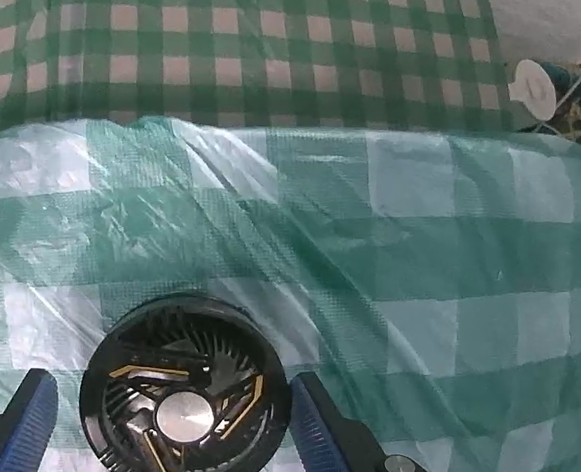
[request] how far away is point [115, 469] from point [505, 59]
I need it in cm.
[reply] Roughly 68.7 cm
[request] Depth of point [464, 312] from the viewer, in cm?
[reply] Roughly 15.5 cm
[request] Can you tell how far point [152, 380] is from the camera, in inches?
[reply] Roughly 4.0 in
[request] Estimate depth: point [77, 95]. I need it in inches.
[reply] Roughly 16.4 in
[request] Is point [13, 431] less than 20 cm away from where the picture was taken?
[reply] Yep
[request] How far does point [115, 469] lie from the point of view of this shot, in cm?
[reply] Roughly 9.9 cm
